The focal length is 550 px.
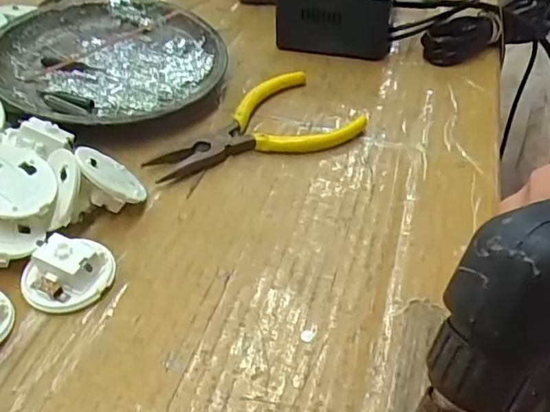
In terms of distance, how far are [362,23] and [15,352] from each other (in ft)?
0.942

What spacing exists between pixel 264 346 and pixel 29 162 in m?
0.138

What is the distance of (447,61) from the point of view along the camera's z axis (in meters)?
0.377

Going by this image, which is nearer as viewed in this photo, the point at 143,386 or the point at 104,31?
the point at 143,386

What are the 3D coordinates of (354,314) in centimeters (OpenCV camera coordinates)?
(3.4, 4.6, 23.4)

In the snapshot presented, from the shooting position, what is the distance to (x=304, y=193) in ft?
0.936

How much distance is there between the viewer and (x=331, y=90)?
0.355 m

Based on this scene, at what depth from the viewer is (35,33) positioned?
1.194ft

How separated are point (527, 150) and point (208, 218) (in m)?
0.601

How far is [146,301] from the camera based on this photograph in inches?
9.27

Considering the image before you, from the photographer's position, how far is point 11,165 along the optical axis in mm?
249

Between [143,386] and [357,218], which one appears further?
[357,218]

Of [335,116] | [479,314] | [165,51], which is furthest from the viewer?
[165,51]

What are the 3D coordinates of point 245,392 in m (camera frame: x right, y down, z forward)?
(-0.011, 0.071, 0.208)

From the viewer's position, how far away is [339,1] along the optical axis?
0.354 m

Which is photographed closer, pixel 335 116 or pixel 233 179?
pixel 233 179

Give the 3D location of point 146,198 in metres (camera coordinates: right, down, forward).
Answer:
(-0.065, -0.004, 0.276)

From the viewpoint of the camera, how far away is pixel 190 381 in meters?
0.210

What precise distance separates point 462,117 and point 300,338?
18.8 cm

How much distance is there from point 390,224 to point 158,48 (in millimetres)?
209

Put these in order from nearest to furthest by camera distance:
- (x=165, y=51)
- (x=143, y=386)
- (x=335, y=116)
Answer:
(x=143, y=386) → (x=335, y=116) → (x=165, y=51)

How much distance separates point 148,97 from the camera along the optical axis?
1.111 feet

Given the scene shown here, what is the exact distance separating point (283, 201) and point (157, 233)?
66mm
